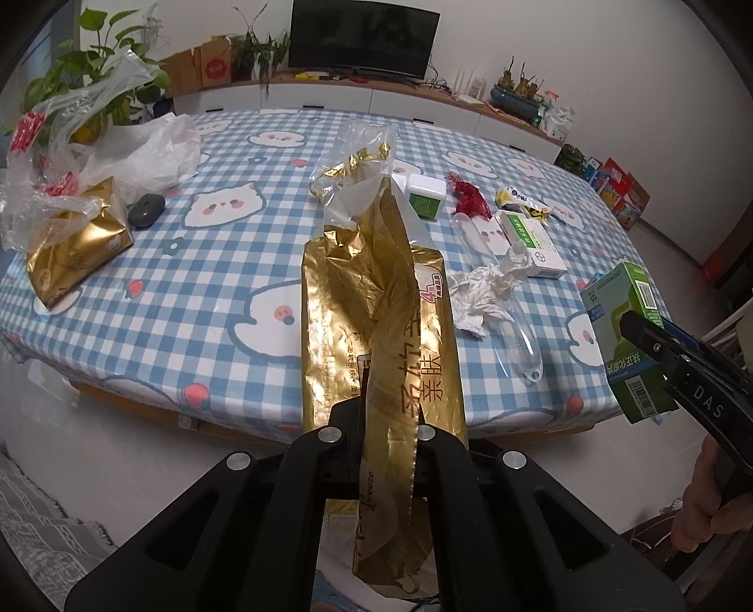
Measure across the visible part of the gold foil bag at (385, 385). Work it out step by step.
True span ~ 7.9 cm
Edge pixels: (303, 395), (459, 378)
Span in pixels = sqrt((459 - 303)**2 + (395 - 378)**2) = 157 px
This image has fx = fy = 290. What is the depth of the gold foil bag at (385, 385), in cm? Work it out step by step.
Distance from the camera = focal length * true span / span in pixels = 290 * 7.9 / 157 = 14.6 cm
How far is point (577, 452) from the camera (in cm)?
63.5
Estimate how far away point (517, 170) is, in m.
0.49
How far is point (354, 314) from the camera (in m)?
0.14
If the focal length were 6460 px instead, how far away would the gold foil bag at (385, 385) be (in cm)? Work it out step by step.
Distance from the camera = focal length * true span / span in pixels = 6460 * 7.9 / 157 = 325.1 cm
